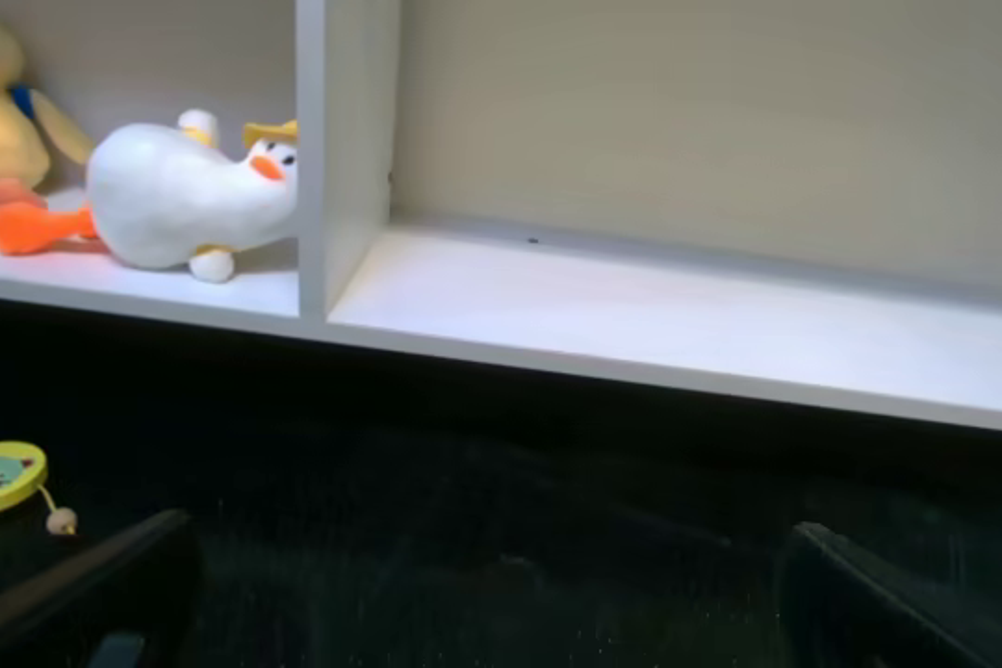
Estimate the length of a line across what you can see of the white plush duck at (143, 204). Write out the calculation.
Real size ≈ 7.4 cm
Edge pixels: (137, 266), (152, 125)
Apparent size = √((152 - 137)² + (266 - 125)²) = 142 px
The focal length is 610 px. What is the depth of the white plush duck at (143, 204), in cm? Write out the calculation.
Depth = focal length × real size / apparent size = 610 × 7.4 / 142 = 31.8 cm
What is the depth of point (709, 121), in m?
0.446
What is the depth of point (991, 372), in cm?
36.1
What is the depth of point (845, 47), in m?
0.421
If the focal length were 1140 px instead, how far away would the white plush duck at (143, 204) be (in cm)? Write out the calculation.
Depth = focal length × real size / apparent size = 1140 × 7.4 / 142 = 59.4 cm
